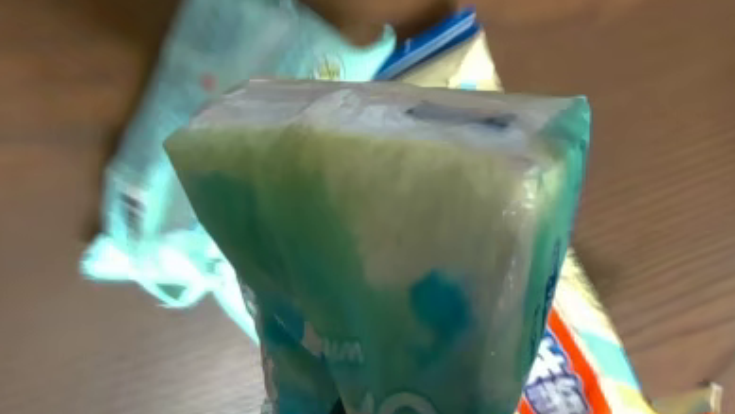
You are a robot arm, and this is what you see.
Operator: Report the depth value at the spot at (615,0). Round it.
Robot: roughly 11 inches
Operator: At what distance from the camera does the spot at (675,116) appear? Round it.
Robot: roughly 12 inches
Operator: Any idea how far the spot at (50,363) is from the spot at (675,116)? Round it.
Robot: roughly 12 inches
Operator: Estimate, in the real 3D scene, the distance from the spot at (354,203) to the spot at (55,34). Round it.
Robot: roughly 8 inches
